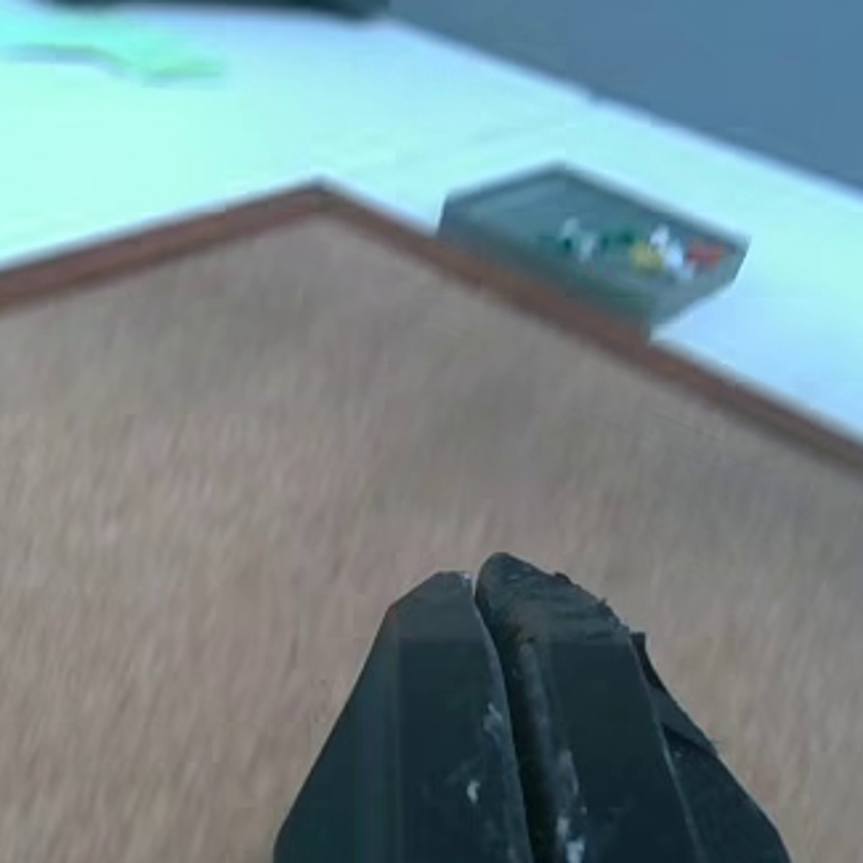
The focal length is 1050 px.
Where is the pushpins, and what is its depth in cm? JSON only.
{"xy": [625, 248], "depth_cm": 39.2}
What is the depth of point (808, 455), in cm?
27.7
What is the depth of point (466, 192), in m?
0.390
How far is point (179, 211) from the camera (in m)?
0.355
